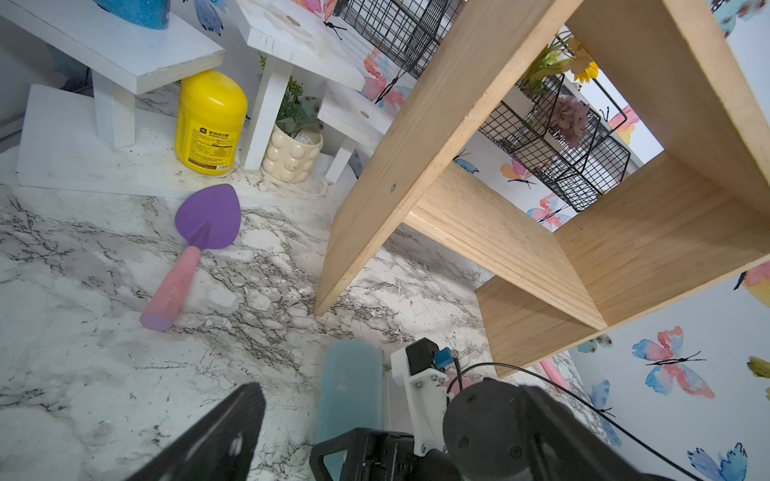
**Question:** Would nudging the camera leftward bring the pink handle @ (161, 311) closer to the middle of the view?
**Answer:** Yes

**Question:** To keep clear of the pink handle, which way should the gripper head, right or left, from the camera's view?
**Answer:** Right

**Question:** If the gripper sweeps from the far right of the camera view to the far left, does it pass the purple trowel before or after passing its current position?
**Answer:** After

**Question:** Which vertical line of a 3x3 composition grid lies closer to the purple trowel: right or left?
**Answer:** Left

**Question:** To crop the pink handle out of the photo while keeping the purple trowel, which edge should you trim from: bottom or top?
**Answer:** Bottom

